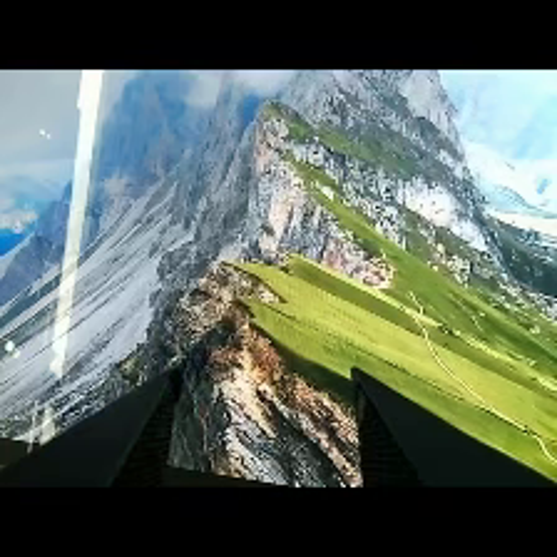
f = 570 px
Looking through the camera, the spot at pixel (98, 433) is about 4.7 in away.
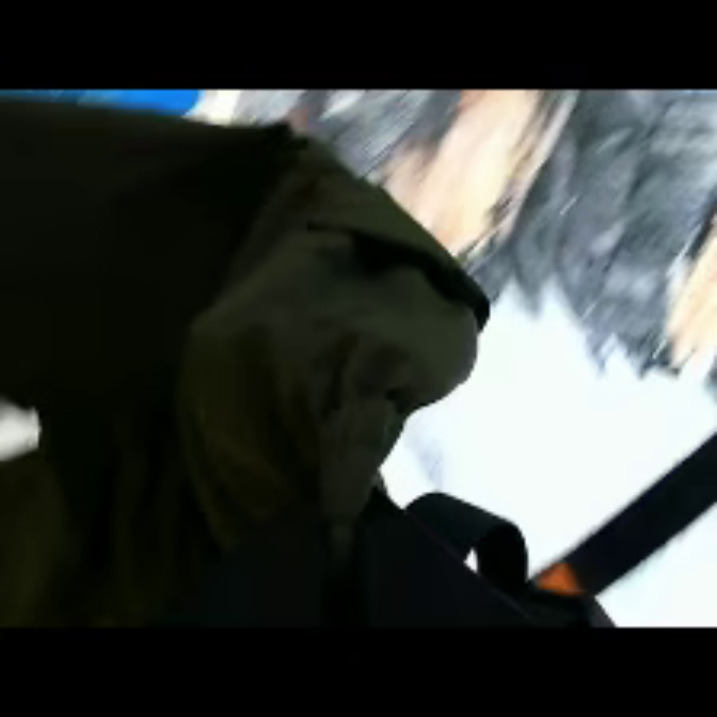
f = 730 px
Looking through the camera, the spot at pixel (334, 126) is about 17.5 in away.
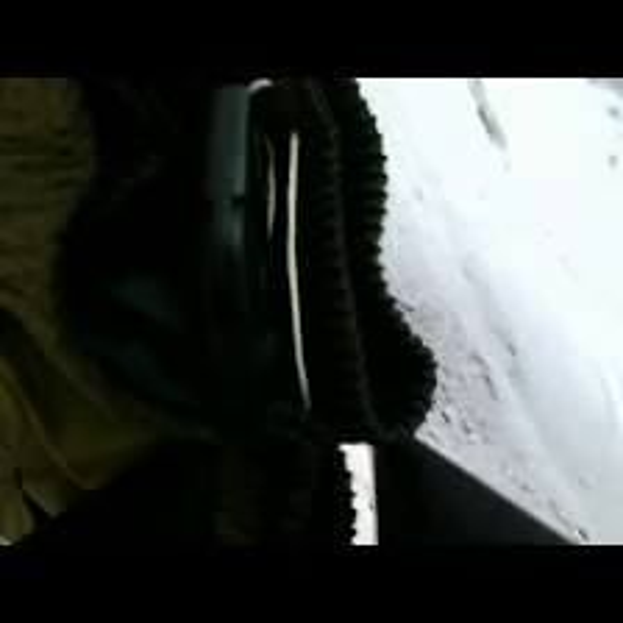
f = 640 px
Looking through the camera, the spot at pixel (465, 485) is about 4.7 in away.
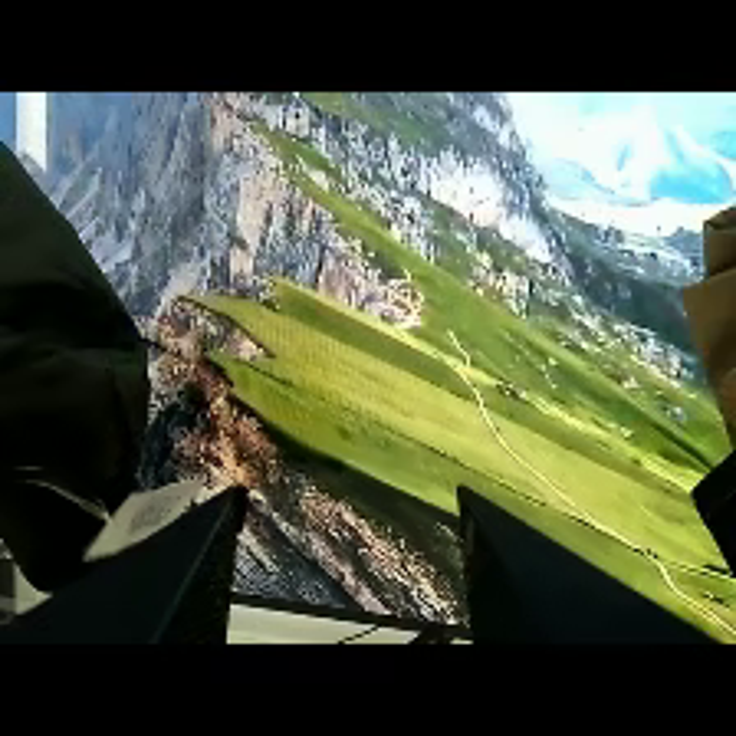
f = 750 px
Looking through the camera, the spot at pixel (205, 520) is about 5.6 in away.
